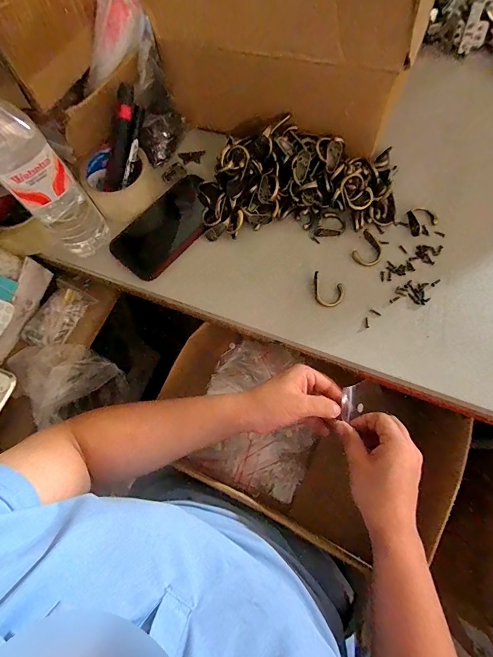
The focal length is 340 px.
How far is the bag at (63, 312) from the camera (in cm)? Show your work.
Edge pixels: (73, 284), (30, 345)
Physical size ≈ 10.8 cm
Size in pixels = √((73 − 30)² + (345 − 284)²) = 75 px
Depth = focal length × physical size / size in pixels = 340 × 10.8 / 75 = 49.0 cm
